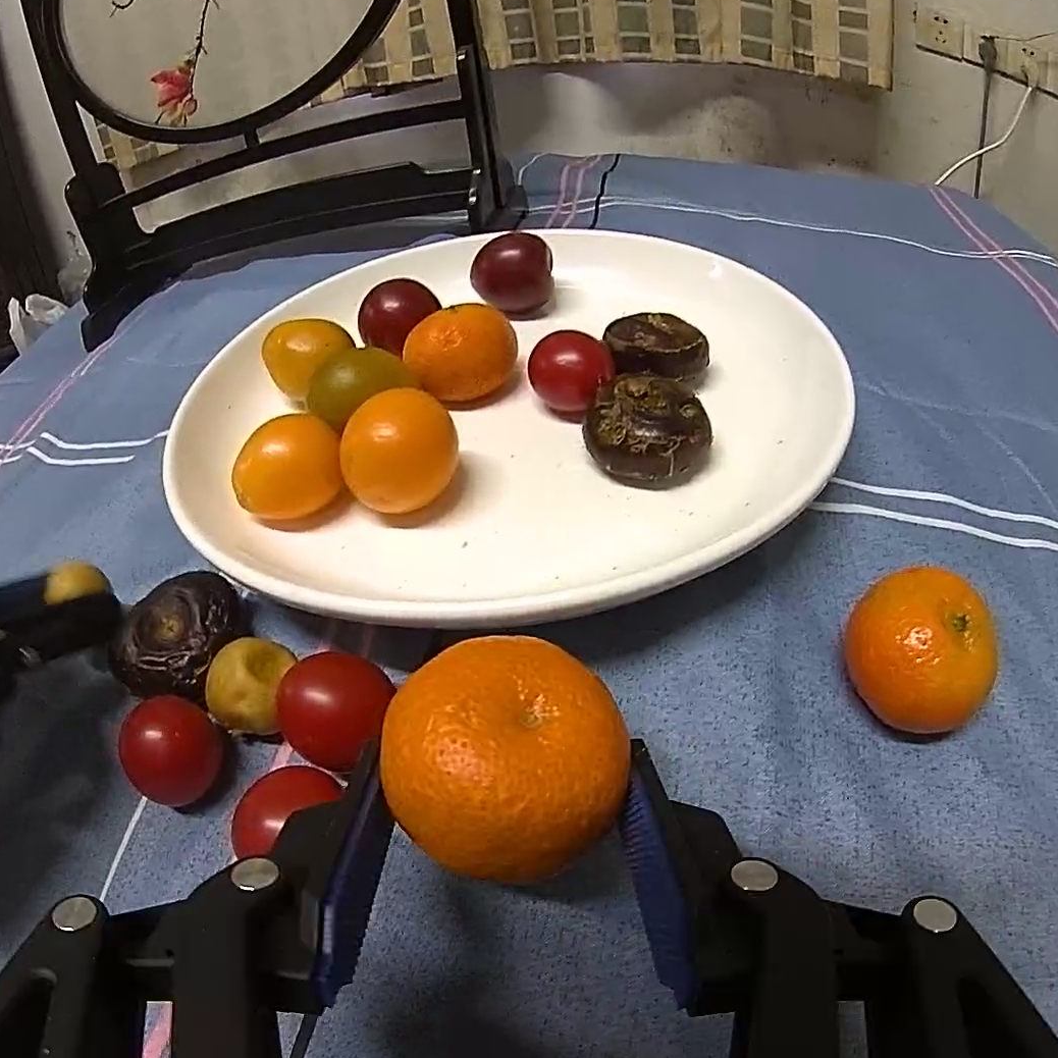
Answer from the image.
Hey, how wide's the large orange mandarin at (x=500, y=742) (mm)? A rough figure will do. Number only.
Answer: 42
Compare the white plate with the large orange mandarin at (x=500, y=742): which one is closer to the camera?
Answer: large orange mandarin
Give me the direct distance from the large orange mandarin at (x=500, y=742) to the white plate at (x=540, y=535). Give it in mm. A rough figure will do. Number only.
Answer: 102
